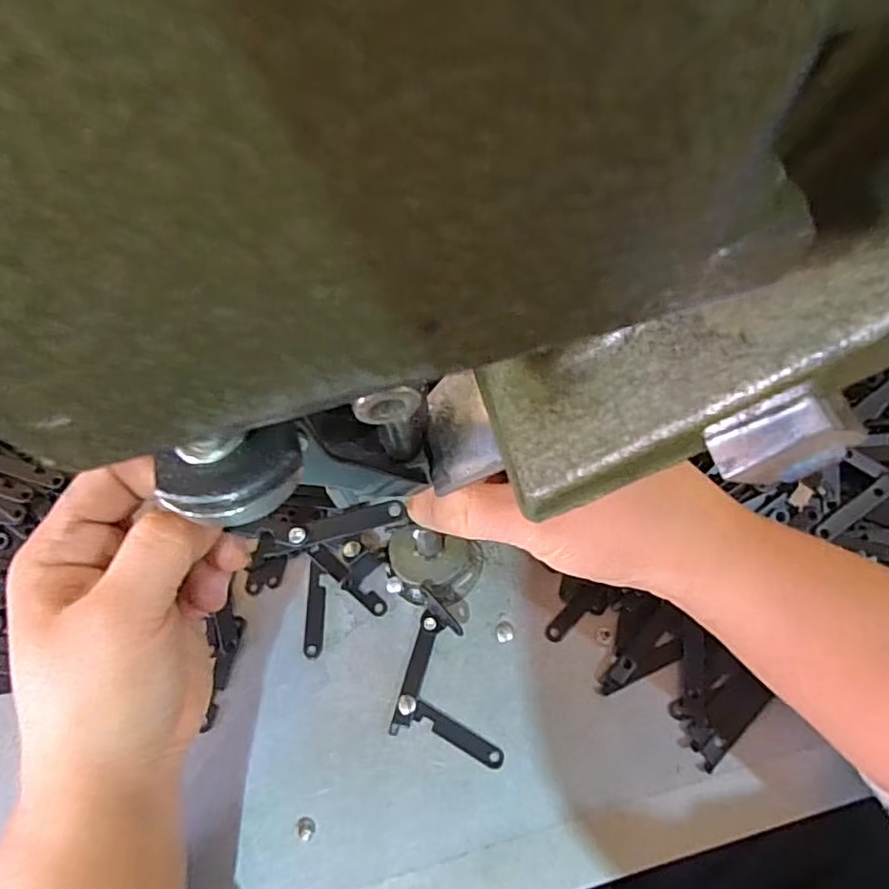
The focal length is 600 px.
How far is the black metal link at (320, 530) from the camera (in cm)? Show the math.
Edge pixels: (257, 541), (405, 510)
Physical size ~ 5.7 cm
Size in the image = sqrt((405 - 257)**2 + (541 - 510)**2) = 151 px
Depth = focal length * physical size / size in the image = 600 * 5.7 / 151 = 22.6 cm
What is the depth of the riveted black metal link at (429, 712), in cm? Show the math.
Edge pixels: (422, 587), (497, 769)
Physical size ~ 9.2 cm
Size in the image = sqrt((497 - 422)**2 + (769 - 587)**2) = 197 px
Depth = focal length * physical size / size in the image = 600 * 9.2 / 197 = 28.0 cm
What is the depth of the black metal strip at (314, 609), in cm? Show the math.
Edge pixels: (318, 566), (311, 659)
Physical size ~ 4.6 cm
Size in the image = sqrt((318 - 311)**2 + (659 - 566)**2) = 93 px
Depth = focal length * physical size / size in the image = 600 * 4.6 / 93 = 29.7 cm
